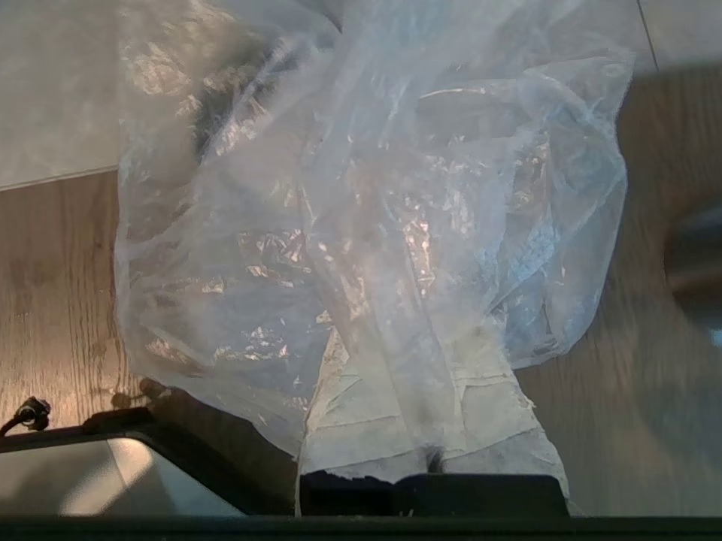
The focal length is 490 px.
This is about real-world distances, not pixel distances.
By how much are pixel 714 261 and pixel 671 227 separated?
3.61 inches

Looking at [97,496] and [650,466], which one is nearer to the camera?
[97,496]

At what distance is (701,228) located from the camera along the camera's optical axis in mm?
654

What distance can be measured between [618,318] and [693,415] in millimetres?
167

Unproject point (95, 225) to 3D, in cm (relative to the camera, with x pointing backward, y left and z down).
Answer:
(-71.8, 39.5, -6.6)

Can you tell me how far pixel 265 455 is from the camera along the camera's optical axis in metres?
0.671

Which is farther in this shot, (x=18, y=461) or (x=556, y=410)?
(x=556, y=410)

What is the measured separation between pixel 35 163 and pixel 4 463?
48.9cm

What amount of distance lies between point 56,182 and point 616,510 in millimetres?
930

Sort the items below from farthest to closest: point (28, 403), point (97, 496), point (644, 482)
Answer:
point (644, 482) → point (28, 403) → point (97, 496)

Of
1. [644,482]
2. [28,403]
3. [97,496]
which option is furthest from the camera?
[644,482]

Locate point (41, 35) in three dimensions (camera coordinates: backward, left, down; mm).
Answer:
(-767, 508, -374)

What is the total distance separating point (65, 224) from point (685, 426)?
0.937 m

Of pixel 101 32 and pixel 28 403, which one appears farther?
pixel 101 32

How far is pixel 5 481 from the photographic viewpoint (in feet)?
1.409

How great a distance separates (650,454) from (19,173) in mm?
1005

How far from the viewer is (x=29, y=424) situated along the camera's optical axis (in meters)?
0.554

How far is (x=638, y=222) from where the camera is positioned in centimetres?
69.9

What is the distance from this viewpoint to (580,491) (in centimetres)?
65.6

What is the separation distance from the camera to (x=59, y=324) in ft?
2.303

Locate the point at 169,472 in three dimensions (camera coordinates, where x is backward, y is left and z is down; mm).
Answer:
(-428, 171, 180)

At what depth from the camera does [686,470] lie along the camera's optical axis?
65.8cm

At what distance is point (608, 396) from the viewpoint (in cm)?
67.3
